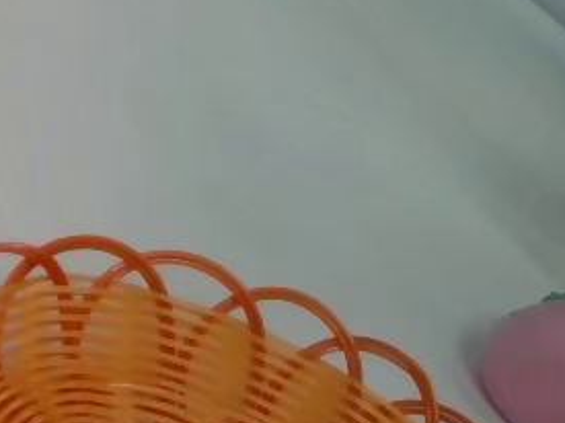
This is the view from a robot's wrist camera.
The depth of the spot at pixel (529, 25) exceeds that of the spot at pixel (233, 13) by 234 mm.
Judging by eye, the spot at pixel (282, 226) is 459 mm from the camera.
For the spot at pixel (426, 214) versus the spot at pixel (23, 105), the deeper object is the spot at pixel (426, 214).
The camera sees the spot at pixel (340, 218) at a depth of 484 mm.
Along the camera's viewing axis, the spot at pixel (389, 265) is 475 mm out.
